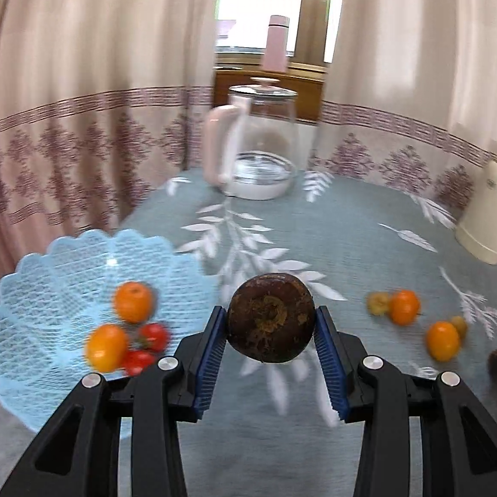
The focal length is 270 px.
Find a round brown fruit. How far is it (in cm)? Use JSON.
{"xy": [272, 314], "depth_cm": 10.8}
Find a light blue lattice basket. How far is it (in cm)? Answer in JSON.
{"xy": [57, 294], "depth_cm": 20.2}
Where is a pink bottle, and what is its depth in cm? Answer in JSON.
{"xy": [274, 59], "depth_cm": 52.9}
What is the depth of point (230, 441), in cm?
15.4
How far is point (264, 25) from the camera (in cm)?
57.9
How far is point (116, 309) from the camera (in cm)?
20.8
